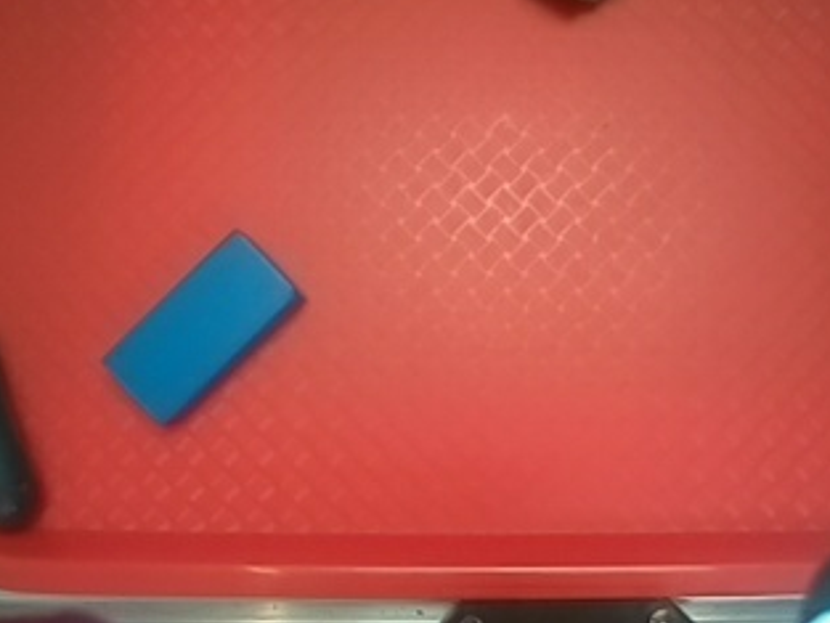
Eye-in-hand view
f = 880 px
Operator: How wide is the blue block, so I know how far to open the claw?
Robot: 3.4 centimeters
Operator: Tell me how long the blue block is, end to end.
Robot: 6.8 centimeters
Operator: From this vantage point, how far off is the blue block?
Robot: 30.1 centimeters
